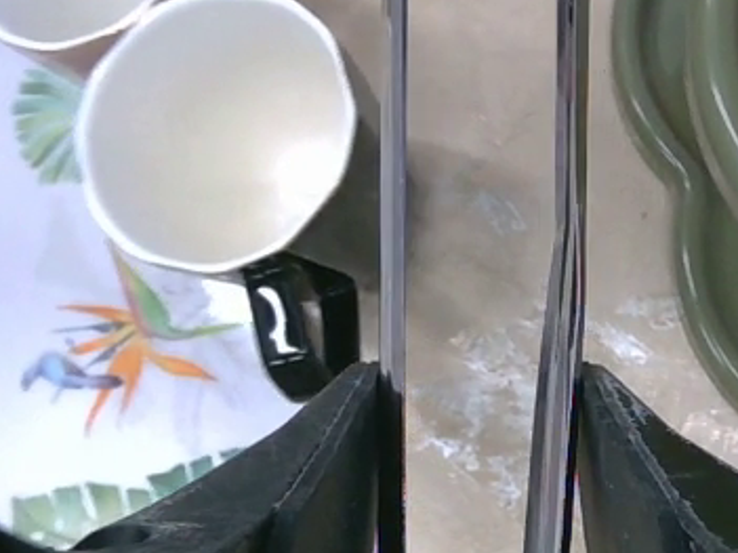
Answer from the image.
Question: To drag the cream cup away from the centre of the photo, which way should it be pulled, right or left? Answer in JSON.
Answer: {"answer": "left"}

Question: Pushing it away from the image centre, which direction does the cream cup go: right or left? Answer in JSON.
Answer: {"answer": "left"}

